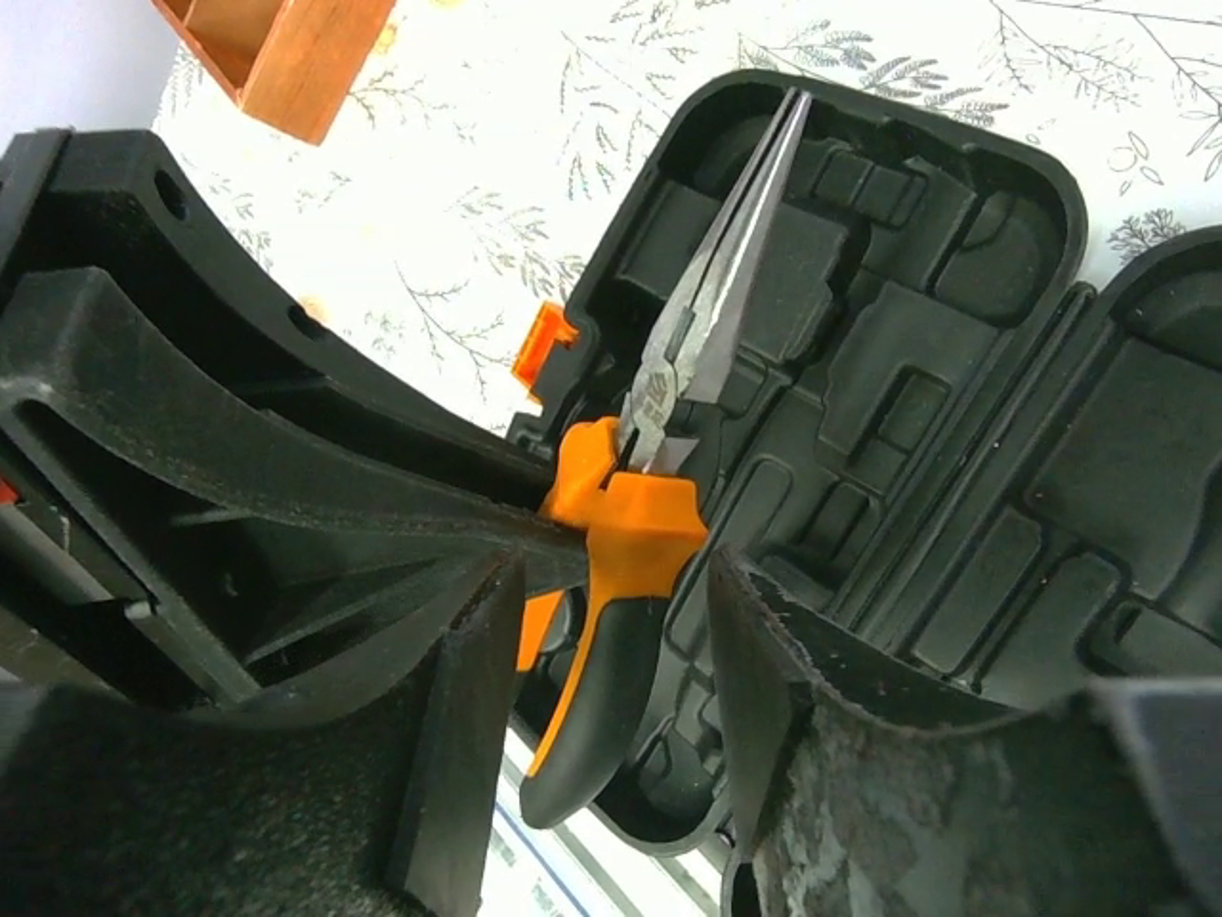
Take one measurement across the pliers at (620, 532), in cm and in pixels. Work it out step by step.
True size ≈ 13.4 cm
Opposite edges: (532, 823), (716, 216)
Size in the image = sqrt((716 - 532)^2 + (823 - 216)^2) = 634 px
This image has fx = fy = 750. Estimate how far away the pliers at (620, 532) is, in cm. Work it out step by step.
Depth = focal length * true size / size in the image = 750 * 13.4 / 634 = 15.9 cm
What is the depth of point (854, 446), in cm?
23.1
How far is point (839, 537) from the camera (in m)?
0.251
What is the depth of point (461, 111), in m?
0.364
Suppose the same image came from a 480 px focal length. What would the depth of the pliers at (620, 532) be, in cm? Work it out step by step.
Depth = focal length * true size / size in the image = 480 * 13.4 / 634 = 10.1 cm
